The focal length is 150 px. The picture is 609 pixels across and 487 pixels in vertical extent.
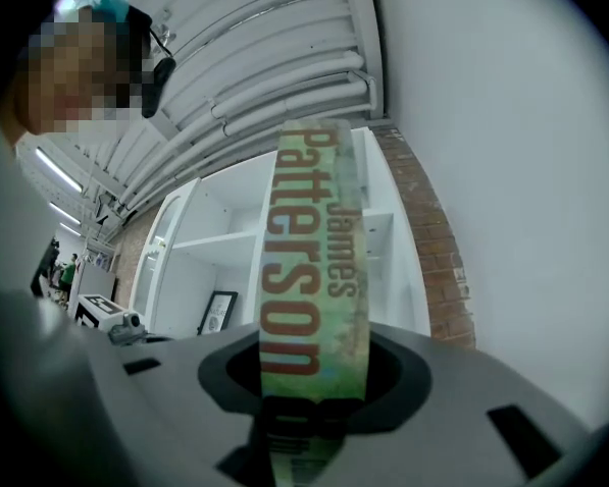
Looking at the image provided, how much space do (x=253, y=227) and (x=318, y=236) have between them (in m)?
0.659

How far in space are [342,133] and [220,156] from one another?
151.7 cm

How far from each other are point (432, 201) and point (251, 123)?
3.844 ft

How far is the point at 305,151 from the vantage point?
83mm

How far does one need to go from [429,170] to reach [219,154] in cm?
146.9

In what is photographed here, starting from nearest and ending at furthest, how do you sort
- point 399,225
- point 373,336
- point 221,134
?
point 373,336 → point 399,225 → point 221,134

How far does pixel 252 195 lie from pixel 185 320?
1.914 feet

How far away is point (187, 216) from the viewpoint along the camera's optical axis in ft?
1.716

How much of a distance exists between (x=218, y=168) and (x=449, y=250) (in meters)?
1.727

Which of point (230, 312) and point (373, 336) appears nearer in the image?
point (373, 336)

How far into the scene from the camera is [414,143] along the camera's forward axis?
0.641 m

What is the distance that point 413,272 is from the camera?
0.661ft

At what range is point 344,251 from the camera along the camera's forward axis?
2.63 inches

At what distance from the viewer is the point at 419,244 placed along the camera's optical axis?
1.633 feet

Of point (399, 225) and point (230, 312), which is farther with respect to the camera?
point (230, 312)

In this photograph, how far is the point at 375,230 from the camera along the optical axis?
30.6 cm

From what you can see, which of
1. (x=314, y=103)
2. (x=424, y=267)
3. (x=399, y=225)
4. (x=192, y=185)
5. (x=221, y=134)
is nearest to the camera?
(x=399, y=225)

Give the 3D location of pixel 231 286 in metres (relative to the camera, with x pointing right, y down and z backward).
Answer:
(-0.298, 0.175, -0.582)

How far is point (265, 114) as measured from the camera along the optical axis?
820mm

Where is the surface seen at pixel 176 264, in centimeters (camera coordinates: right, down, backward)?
(-45.6, 7.5, -46.2)

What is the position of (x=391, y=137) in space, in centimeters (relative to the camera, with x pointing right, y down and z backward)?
(55.6, -69.2, -79.5)

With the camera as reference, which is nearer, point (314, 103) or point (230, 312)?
point (230, 312)

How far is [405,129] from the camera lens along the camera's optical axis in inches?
27.57
